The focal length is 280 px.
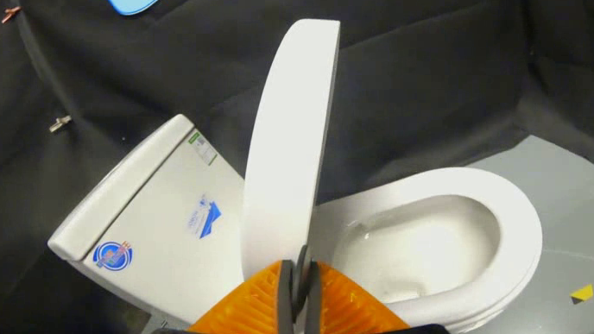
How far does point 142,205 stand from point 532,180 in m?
0.986

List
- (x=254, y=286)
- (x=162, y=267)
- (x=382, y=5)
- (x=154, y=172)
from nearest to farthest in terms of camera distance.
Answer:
(x=254, y=286)
(x=162, y=267)
(x=154, y=172)
(x=382, y=5)

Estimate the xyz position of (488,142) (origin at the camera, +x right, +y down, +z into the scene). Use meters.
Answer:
(0.731, -0.093, 0.905)

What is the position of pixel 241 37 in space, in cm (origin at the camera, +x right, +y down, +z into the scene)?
(-16.3, -42.6, 72.7)

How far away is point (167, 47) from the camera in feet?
2.442

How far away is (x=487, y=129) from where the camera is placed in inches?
35.20

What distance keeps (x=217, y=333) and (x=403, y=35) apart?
0.876m

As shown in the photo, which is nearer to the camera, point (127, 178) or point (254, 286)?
point (254, 286)

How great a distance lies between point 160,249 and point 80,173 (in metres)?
0.940

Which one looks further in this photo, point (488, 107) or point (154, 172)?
point (488, 107)

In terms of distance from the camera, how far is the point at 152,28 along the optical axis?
2.311 feet

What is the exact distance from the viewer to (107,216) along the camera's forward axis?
0.971 ft

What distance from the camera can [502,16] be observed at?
62.1cm

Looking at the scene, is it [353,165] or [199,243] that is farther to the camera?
[353,165]

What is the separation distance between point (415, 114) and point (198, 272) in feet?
2.727

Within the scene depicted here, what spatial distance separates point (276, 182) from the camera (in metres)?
0.137

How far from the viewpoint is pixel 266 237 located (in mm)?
140

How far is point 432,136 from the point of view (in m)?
0.933

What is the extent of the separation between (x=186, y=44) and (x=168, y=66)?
0.107m

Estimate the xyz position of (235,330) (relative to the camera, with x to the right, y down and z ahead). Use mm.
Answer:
(-22, 68, 84)

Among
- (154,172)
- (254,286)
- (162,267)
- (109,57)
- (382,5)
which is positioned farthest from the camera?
(109,57)

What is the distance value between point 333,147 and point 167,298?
2.524 feet

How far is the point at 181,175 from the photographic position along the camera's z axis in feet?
1.403
